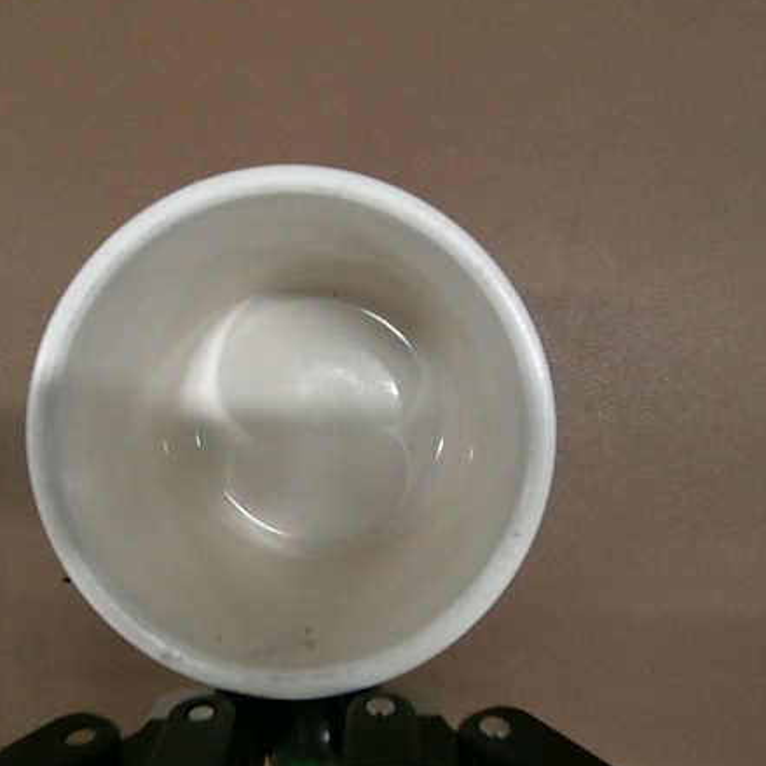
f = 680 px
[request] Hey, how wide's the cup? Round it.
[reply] Around 9cm
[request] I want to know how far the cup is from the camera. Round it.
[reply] Around 19cm
